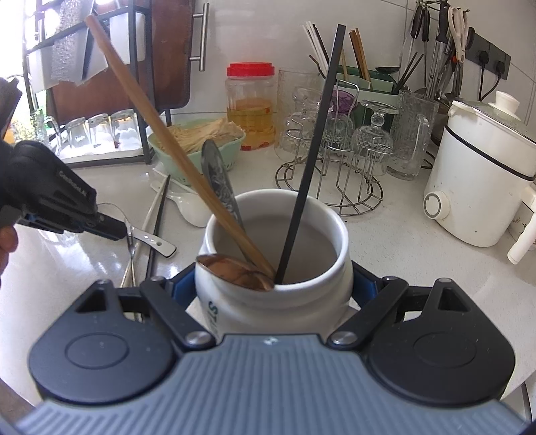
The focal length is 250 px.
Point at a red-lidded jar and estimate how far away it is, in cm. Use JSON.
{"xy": [250, 82], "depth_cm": 40.7}
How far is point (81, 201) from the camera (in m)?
0.147
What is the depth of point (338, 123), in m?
0.343
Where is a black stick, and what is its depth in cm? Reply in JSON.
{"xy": [151, 265], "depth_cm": 23.6}
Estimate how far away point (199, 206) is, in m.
0.300
